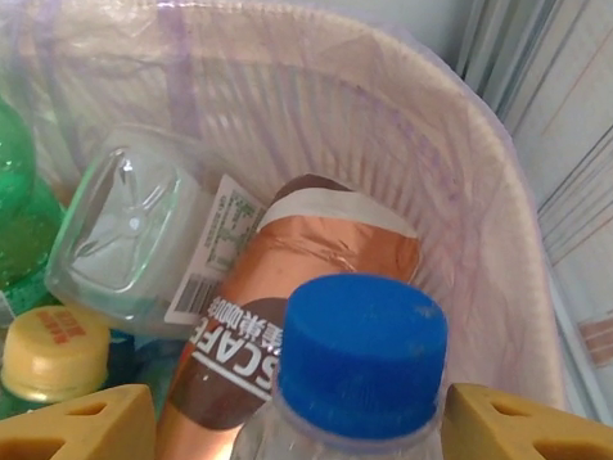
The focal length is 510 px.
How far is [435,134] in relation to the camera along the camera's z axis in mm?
135

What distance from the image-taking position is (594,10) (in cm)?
31.8

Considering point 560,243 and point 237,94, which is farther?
point 560,243

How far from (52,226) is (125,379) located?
67 millimetres

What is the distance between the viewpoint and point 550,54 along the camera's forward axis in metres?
0.38

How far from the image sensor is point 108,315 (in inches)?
6.25

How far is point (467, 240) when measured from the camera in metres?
0.14

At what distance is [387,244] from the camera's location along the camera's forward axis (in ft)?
0.55

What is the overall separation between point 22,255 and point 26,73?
66mm

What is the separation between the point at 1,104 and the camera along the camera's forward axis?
16.5 centimetres

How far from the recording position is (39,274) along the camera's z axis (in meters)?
0.20

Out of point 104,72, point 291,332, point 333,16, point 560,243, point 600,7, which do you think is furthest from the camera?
point 560,243

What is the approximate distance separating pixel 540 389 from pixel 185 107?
143mm

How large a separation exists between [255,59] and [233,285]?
0.07m

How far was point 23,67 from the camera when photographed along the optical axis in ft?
0.55

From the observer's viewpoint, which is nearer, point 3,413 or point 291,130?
point 3,413

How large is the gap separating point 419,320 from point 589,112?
0.34 metres

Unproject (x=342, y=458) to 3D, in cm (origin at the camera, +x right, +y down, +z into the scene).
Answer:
(0.6, 3.6, 7.9)

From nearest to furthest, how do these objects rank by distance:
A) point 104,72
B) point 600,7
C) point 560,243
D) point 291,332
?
point 291,332 < point 104,72 < point 600,7 < point 560,243

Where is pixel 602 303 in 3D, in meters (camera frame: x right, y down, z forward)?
(0.226, 0.057, 0.390)

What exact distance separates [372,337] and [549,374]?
49mm

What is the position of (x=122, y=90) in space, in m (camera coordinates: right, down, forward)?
(-0.065, -0.049, 0.177)

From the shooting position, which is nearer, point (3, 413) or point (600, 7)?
point (3, 413)
